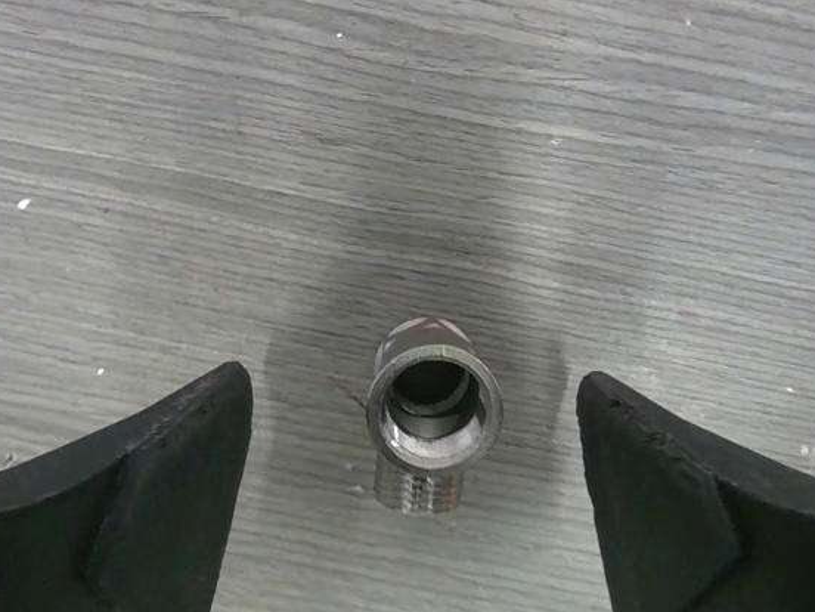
Input: How far am I from the threaded metal fitting near (436, 401), measured at the fingertips? A rough figure will do.
Output: Approximately 8 mm.
